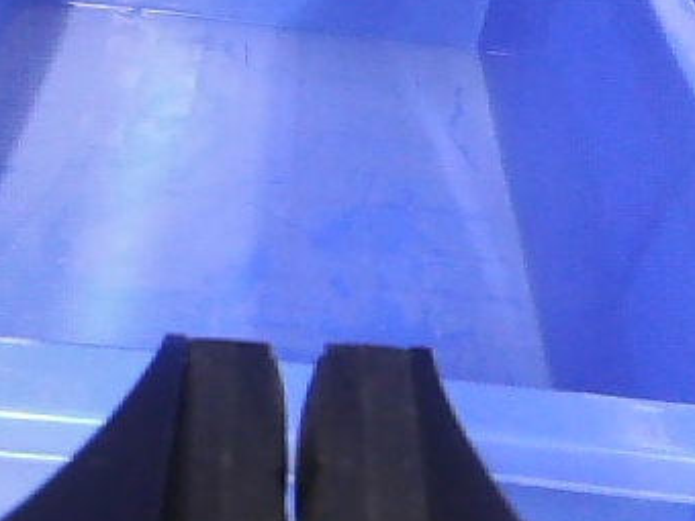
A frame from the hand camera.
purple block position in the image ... Not in this picture.
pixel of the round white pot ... Not visible.
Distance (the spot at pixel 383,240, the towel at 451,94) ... No towel in this image.
